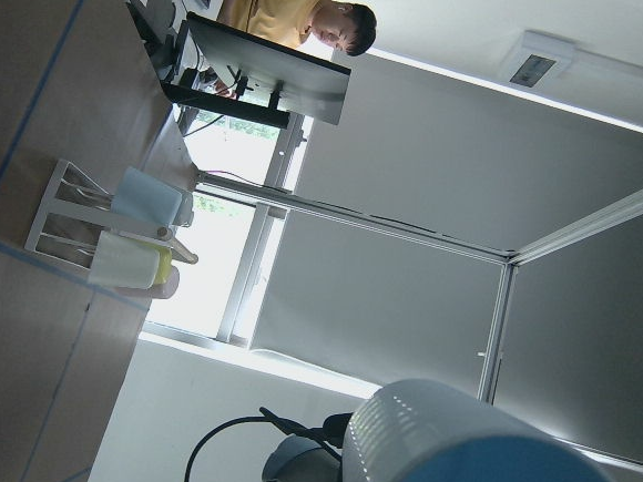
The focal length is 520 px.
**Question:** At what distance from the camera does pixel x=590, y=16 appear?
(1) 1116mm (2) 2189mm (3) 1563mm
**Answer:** (2)

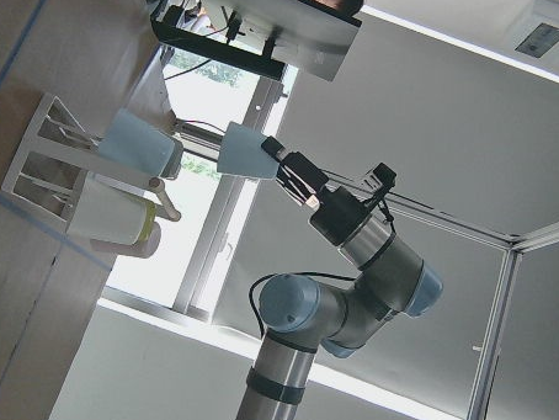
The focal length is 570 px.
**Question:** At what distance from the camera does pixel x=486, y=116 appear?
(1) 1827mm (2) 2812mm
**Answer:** (2)

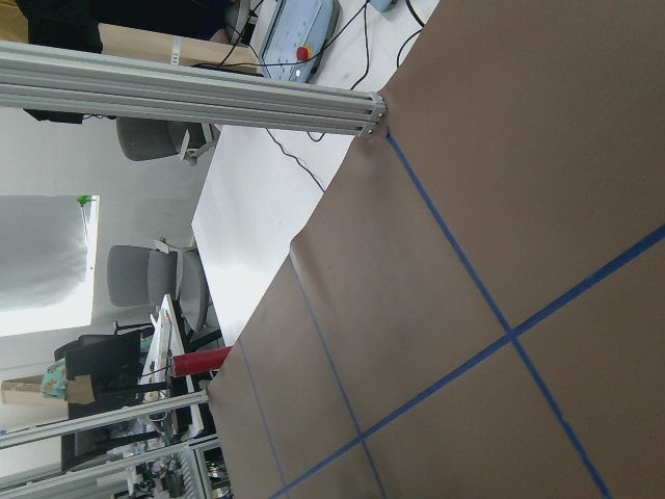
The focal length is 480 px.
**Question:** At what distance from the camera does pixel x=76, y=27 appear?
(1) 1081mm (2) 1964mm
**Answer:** (1)

